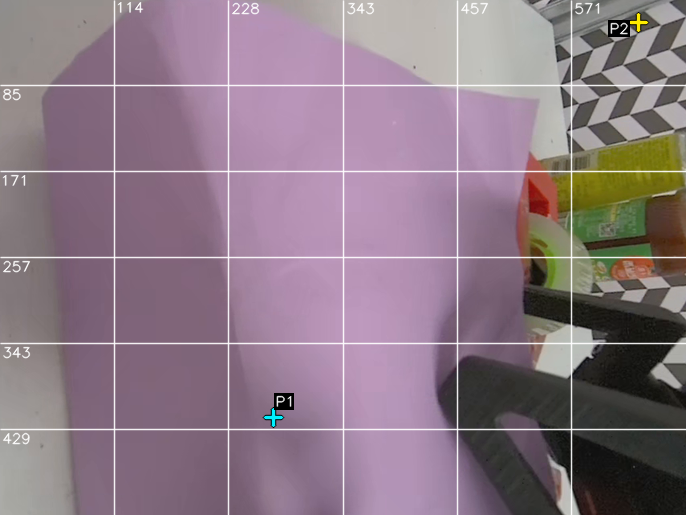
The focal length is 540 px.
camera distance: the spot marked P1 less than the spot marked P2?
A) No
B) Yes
B
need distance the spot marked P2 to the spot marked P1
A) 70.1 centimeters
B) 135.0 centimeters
A
